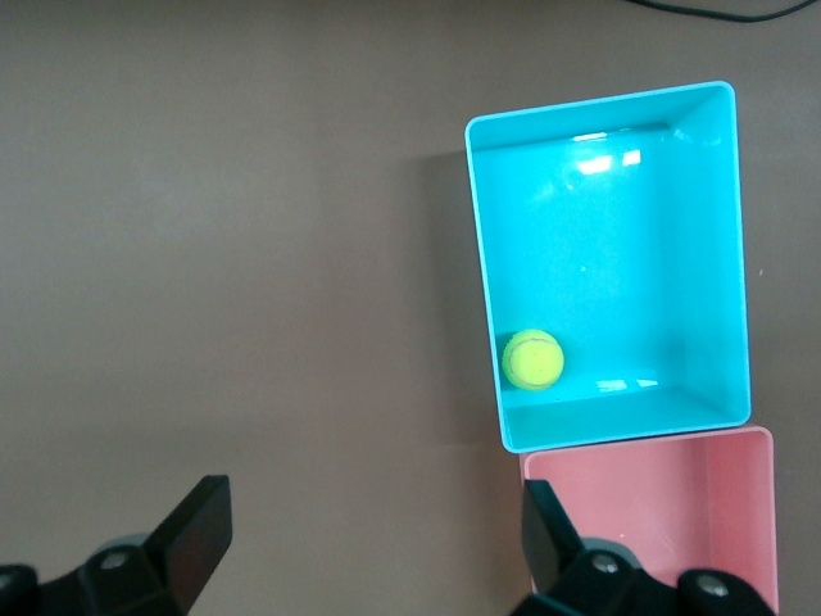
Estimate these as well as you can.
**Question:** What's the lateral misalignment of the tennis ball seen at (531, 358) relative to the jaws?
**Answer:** Just about 136 millimetres to the right.

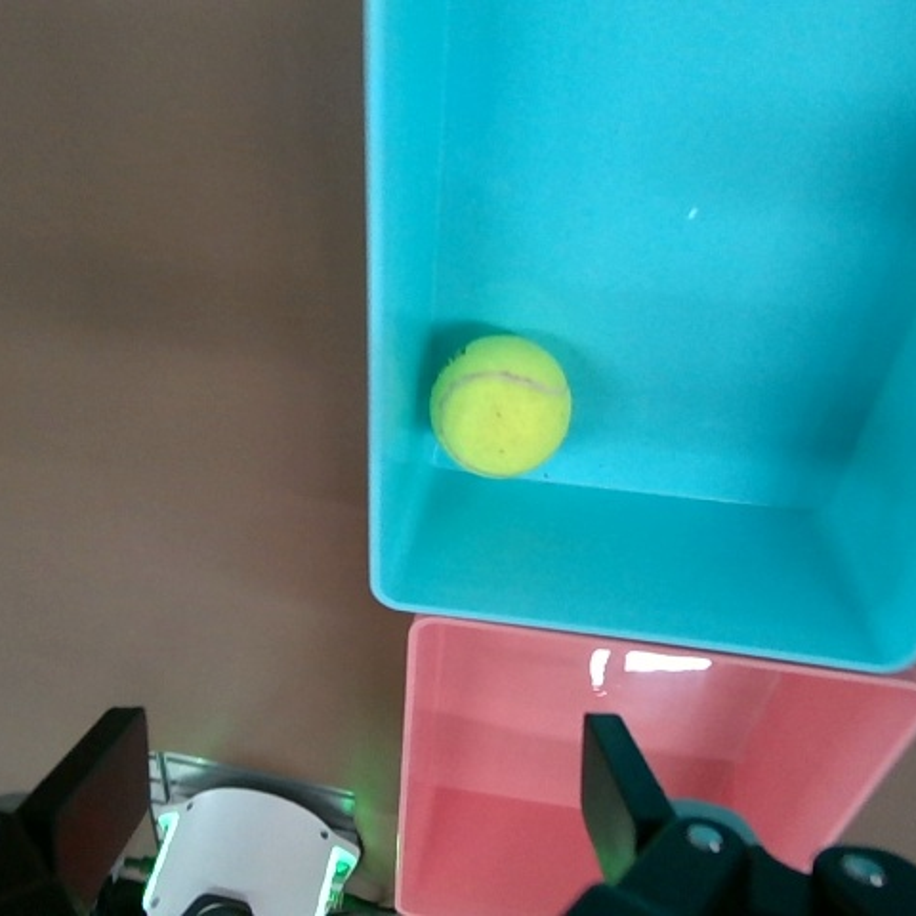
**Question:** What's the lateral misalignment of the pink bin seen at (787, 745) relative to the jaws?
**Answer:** Just about 232 millimetres to the right.

